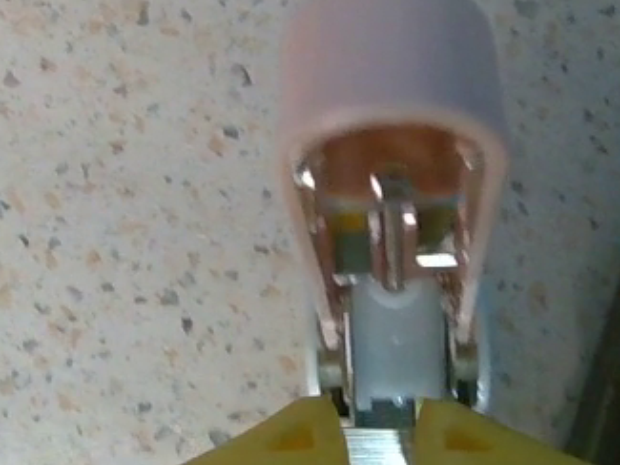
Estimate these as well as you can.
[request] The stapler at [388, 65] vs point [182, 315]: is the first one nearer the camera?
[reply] Yes.
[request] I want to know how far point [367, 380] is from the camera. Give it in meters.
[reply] I'd estimate 0.101 m.
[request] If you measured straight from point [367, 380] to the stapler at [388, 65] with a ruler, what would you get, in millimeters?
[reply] Somewhere around 53 mm.
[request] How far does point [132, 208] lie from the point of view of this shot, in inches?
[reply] Estimated at 5.5 in.
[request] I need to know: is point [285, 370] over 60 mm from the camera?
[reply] Yes.
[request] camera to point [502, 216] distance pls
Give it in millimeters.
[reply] It's about 131 mm away.
